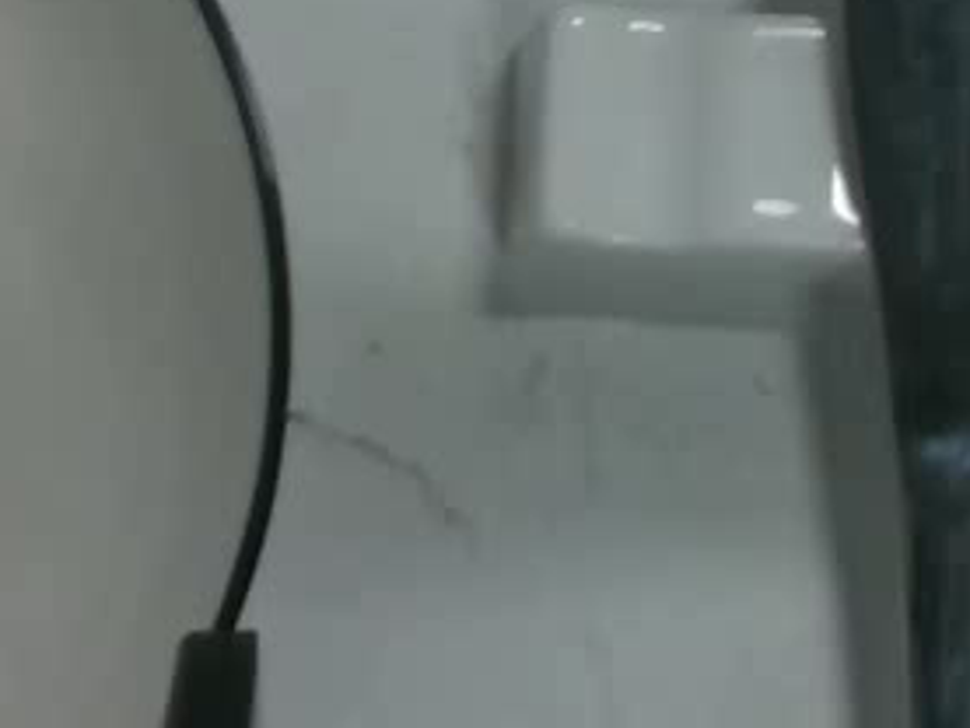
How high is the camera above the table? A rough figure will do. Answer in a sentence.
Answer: It's 26 centimetres up.
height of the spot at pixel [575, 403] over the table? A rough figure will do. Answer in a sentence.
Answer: Its height is 0 centimetres.
